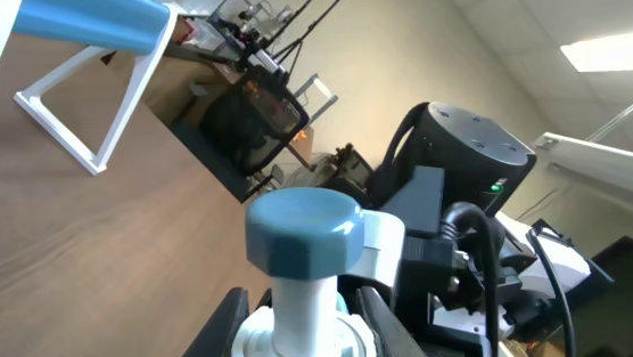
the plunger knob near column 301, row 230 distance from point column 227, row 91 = 1844 mm
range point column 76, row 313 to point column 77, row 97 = 461 mm
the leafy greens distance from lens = leafy greens not found
